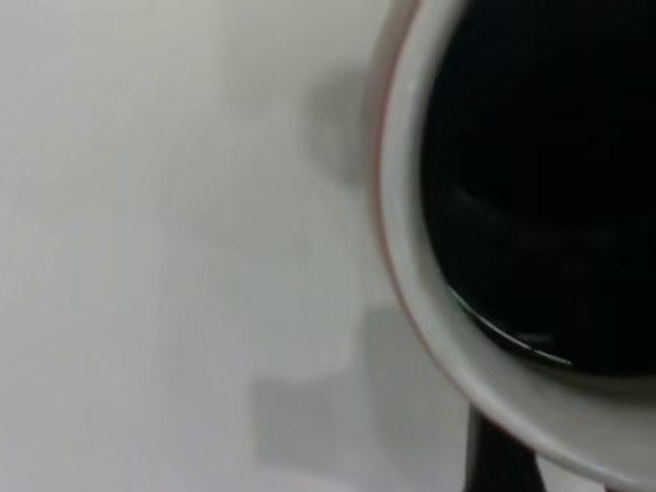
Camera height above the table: 7 in
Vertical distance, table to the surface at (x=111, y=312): 0 in
